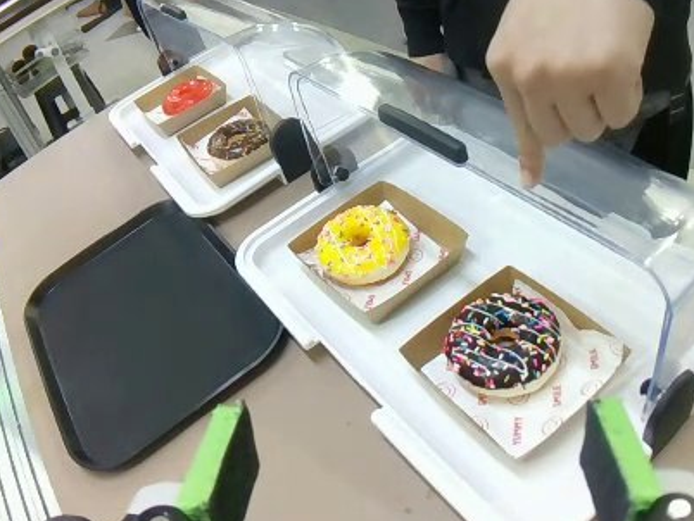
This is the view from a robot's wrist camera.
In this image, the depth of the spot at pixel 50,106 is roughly 104.4in.
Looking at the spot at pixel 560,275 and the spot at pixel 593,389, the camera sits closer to the spot at pixel 593,389.
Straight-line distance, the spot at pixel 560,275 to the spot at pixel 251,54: 16.5in.
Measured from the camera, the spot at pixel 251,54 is 26.9in away.
